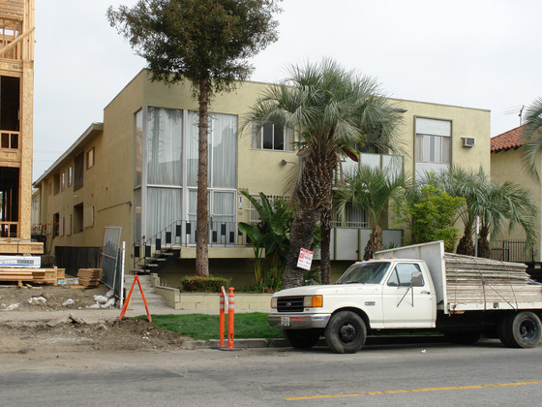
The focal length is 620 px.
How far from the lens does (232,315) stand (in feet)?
39.4

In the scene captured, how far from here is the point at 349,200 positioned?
23848 mm

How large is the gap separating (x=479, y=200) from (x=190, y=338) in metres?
16.1

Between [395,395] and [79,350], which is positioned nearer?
[395,395]

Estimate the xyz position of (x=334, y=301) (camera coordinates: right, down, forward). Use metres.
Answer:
(1.17, 1.81, 11.47)

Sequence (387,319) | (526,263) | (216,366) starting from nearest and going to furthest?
(216,366) → (387,319) → (526,263)

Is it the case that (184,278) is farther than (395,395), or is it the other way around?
(184,278)

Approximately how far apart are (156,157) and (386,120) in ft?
29.5

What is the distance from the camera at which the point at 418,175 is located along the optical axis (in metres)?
27.0

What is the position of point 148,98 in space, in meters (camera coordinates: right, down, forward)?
(-4.49, -3.85, 22.65)

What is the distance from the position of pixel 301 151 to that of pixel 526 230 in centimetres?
1221

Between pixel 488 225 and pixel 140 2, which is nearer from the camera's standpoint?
pixel 140 2

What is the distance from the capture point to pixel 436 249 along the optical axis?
488 inches

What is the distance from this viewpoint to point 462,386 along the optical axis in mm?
8516

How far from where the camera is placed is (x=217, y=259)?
23.5 m

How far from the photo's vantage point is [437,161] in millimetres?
27829

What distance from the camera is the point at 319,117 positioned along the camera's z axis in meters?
16.8

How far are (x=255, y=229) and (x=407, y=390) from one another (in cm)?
1409

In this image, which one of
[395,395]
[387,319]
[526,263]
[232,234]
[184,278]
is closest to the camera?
[395,395]

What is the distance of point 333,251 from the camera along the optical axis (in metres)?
24.3

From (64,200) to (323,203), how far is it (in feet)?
83.4

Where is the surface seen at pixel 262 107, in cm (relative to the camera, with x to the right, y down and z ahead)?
(-23, -273, 1755)

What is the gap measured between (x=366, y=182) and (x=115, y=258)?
9.52m
